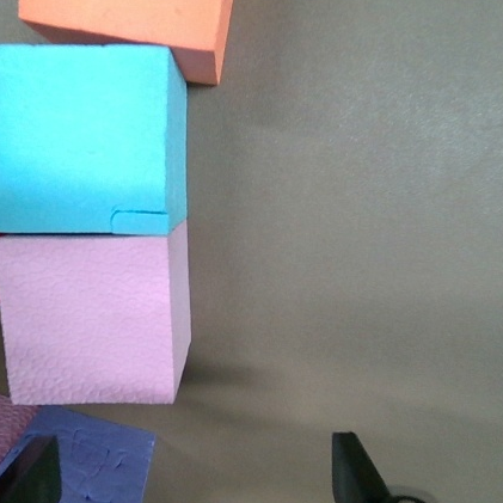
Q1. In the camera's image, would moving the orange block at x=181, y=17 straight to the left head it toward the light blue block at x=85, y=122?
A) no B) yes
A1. B) yes

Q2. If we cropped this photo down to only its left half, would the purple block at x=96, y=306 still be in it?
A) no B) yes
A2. B) yes

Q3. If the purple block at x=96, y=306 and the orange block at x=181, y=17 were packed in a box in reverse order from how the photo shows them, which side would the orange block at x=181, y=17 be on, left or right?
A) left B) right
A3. A) left

